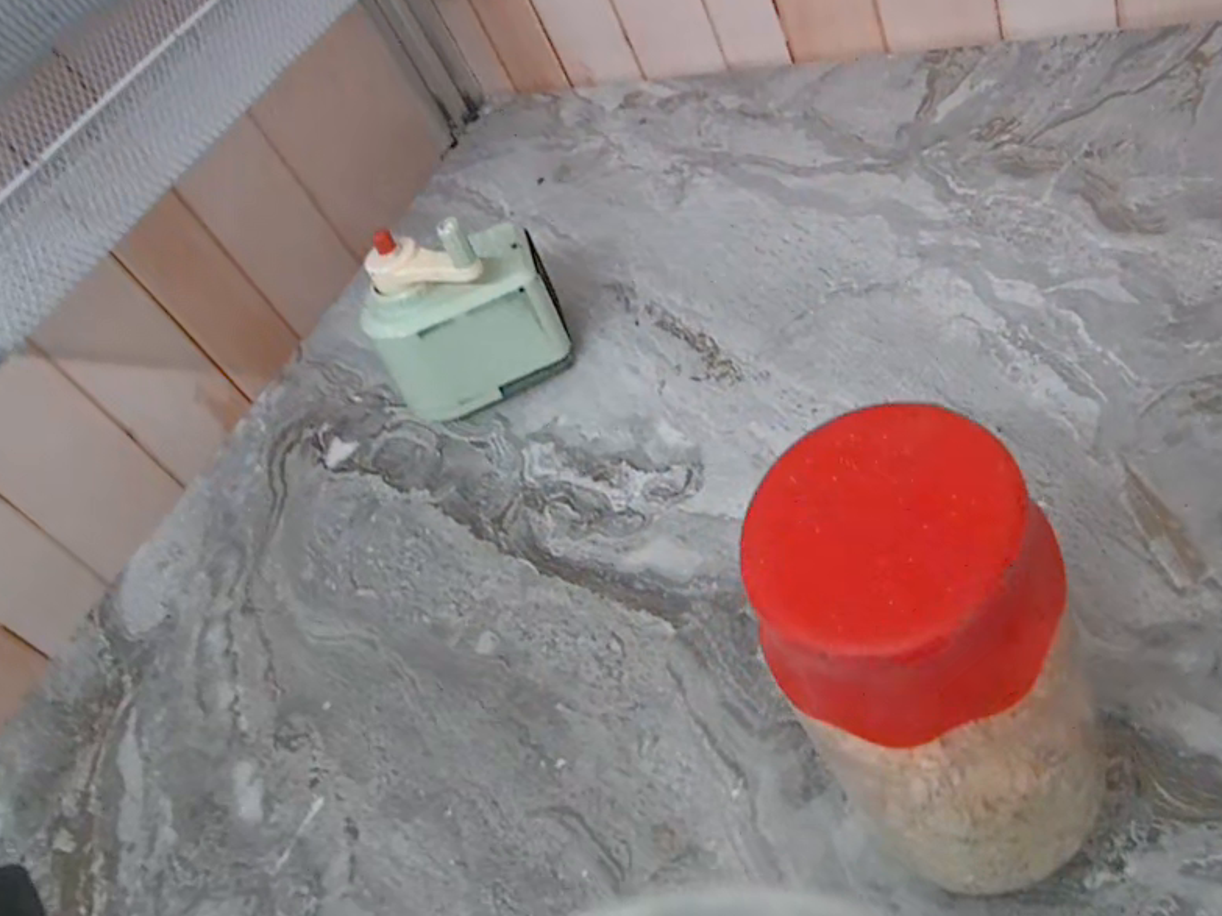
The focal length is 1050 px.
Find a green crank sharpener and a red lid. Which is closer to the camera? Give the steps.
Green crank sharpener: at (467, 325), depth: about 49.3 cm
Red lid: at (904, 565), depth: about 22.3 cm
Comparison: 22.3 < 49.3
Closer to the camera: red lid
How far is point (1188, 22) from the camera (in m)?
0.541
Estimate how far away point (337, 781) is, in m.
0.419
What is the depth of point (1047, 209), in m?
0.476
